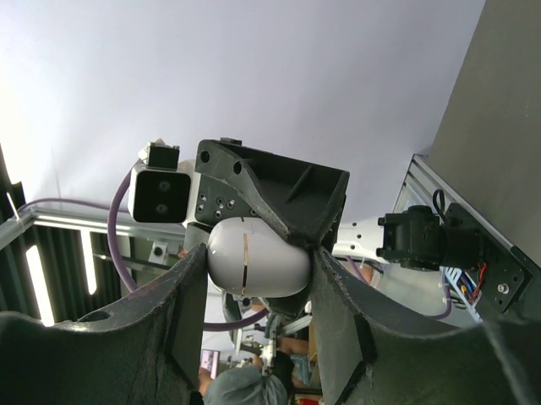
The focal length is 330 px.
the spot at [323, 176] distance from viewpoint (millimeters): 199
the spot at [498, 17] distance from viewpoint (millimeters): 528
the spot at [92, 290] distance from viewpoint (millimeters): 3267
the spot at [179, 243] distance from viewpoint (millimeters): 865
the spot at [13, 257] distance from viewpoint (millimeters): 2380
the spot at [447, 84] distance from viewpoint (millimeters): 672
